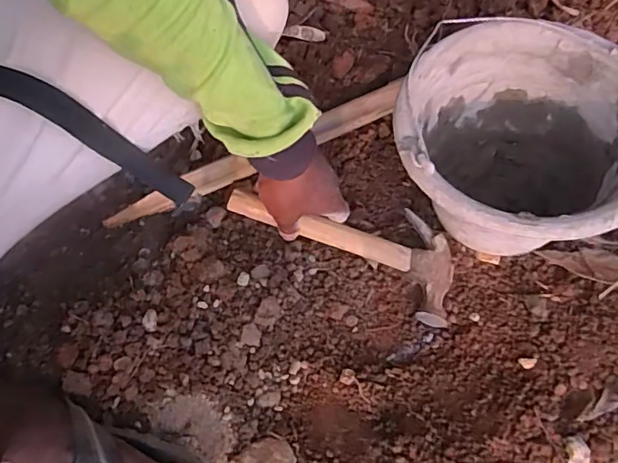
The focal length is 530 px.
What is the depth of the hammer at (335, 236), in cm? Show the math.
Edges: (230, 194), (447, 320)
True span across the view ≈ 27.3 cm
Span in pixels = √((447 - 230)² + (320 - 194)²) = 251 px
Distance from the camera = focal length × true span / span in pixels = 530 × 27.3 / 251 = 57.6 cm
